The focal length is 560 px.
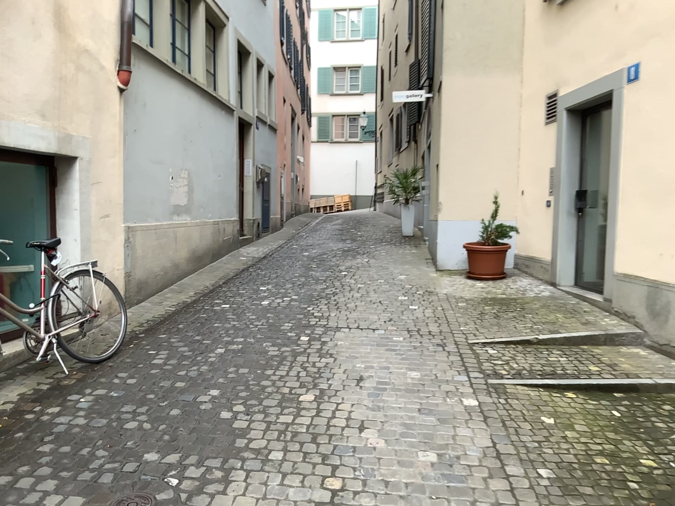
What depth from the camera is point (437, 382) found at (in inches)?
149

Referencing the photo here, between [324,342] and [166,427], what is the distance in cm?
175

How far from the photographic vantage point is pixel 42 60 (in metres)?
4.11

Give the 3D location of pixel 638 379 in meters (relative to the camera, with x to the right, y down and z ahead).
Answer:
(2.12, 0.88, 3.89)

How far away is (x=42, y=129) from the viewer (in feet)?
13.5

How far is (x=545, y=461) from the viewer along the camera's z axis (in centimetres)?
281

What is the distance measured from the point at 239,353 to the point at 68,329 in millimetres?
1235

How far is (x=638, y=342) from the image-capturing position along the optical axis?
474 cm

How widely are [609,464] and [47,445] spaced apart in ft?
9.33

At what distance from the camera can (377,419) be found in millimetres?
3211

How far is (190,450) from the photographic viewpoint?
2848mm

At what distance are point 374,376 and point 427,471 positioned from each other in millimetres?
1211

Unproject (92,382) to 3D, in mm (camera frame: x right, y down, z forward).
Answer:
(-1595, 858, 3734)

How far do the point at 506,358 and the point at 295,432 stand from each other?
6.48ft

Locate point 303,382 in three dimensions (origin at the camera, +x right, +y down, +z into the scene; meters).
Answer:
(-0.19, 0.86, 3.75)

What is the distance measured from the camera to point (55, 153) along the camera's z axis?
4.29 metres

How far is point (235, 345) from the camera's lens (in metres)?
4.57
